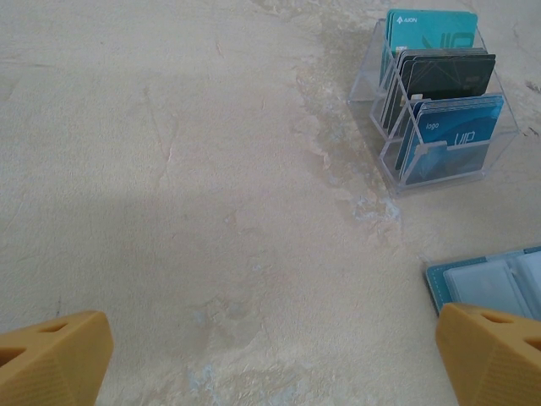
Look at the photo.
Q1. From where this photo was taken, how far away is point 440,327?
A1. Point 440,327 sits about 0.092 metres away.

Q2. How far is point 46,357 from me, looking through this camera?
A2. Around 0.070 metres.

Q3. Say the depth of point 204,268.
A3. Looks like 0.197 metres.

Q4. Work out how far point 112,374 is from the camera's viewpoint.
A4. That's 0.164 metres.

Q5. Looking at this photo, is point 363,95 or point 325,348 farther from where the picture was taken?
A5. I think point 363,95.

